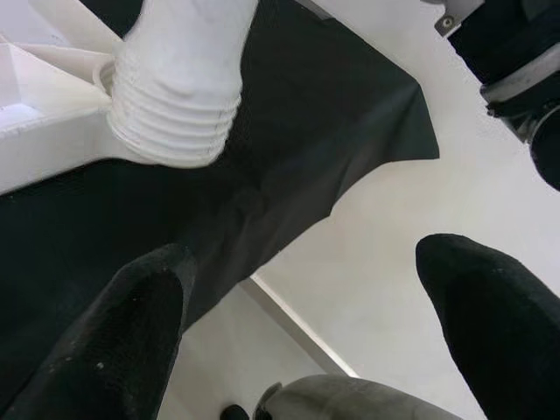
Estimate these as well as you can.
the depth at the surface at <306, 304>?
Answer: 92.3 cm
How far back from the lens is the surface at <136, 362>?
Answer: 6.5 cm
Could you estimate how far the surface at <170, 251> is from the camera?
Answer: 8.9 cm
